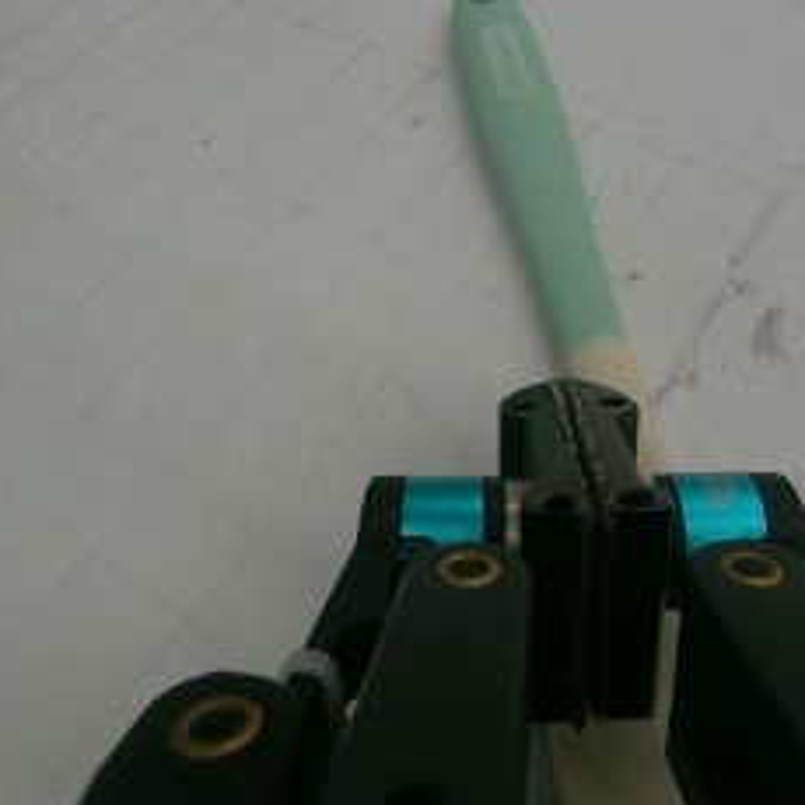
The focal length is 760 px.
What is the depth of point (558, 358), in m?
0.129
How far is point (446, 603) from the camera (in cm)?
6.5
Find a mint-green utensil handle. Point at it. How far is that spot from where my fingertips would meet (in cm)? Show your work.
Where the fingertips would meet: at (543, 464), depth ~ 11.2 cm
Mint-green utensil handle: at (523, 127), depth ~ 15.9 cm
Ahead = object depth - fingertip depth = 15.9 - 11.2 = 4.7 cm
Right of the fingertips ~ -0.1 cm
Down from the fingertips ~ -6.8 cm
Straight-line distance = sqrt(ahead**2 + right**2 + down**2) = sqrt(4.7**2 + (-0.1)**2 + (-6.8)**2) = 8.3 cm
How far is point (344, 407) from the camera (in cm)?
12.6
